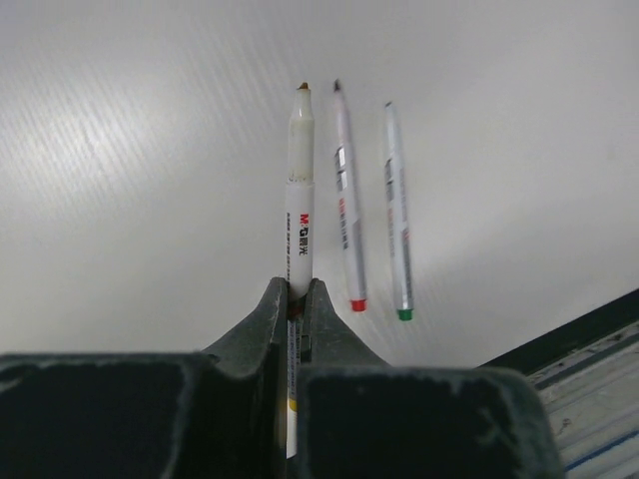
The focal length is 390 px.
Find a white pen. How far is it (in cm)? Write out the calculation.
Location: (395, 184)
Opposite edges: (390, 103), (405, 320)
Size in pixels = sqrt((405 - 390)^2 + (320 - 103)^2) = 218 px
Actual size ≈ 13.0 cm
Distance = focal length * actual size / size in pixels = 390 * 13.0 / 218 = 23.3 cm
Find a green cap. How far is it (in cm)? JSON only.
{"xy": [404, 314], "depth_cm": 23.6}
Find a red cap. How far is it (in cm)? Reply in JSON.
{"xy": [357, 304], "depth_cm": 23.4}
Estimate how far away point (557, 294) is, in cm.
25.7
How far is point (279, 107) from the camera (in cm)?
22.3
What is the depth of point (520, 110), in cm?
24.2
